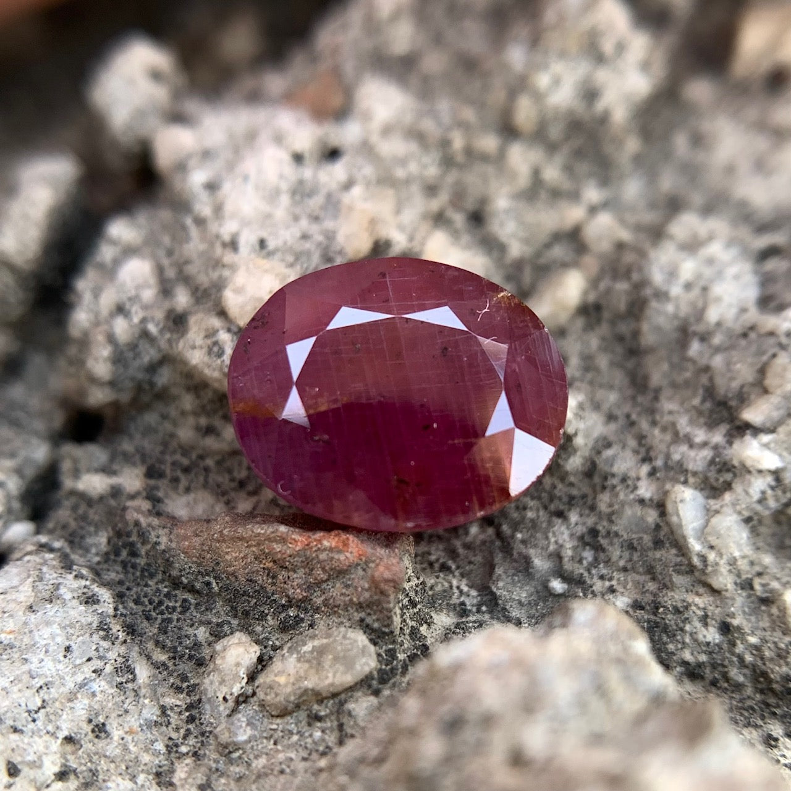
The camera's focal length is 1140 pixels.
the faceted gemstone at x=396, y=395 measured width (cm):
1.0
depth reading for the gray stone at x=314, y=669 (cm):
3.9
